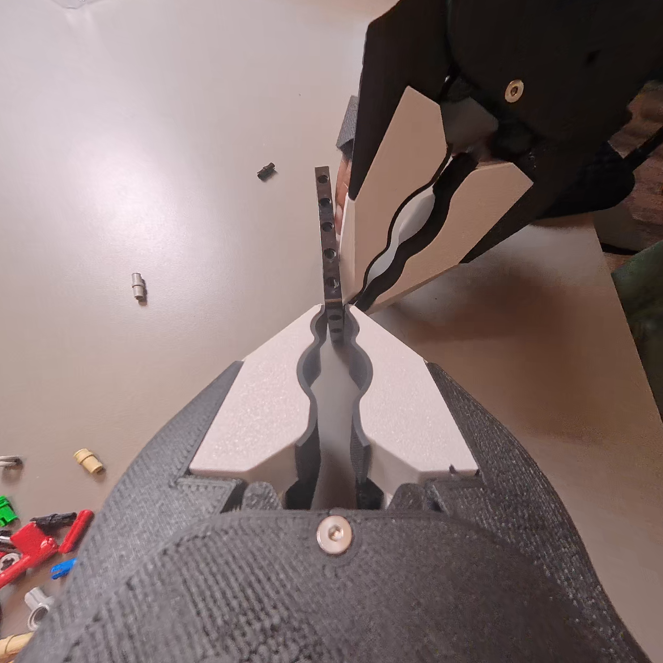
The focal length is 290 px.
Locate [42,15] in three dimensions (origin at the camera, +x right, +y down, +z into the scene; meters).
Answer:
(-0.250, -0.273, 0.264)

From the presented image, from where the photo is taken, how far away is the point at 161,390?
0.509 ft

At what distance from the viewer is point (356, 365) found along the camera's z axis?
106mm

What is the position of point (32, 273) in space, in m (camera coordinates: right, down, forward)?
(-0.170, -0.032, 0.170)

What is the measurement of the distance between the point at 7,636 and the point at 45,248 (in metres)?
0.184

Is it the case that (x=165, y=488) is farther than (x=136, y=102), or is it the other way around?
(x=136, y=102)

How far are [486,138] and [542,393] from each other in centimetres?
15.7

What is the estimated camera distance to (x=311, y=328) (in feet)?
0.373

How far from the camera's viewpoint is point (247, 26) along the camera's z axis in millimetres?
308

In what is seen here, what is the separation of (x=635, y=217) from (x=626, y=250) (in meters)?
1.792

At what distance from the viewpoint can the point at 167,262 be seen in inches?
7.32

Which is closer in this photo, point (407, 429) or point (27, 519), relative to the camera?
point (407, 429)

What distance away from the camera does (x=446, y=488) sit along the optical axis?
6.0 cm

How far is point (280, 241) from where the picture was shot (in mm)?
206

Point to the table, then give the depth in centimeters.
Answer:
(147, 199), 20.3 centimeters

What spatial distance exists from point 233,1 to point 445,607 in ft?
1.641

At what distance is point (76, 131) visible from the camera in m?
0.217

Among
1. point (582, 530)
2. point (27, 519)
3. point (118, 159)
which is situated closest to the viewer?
point (27, 519)
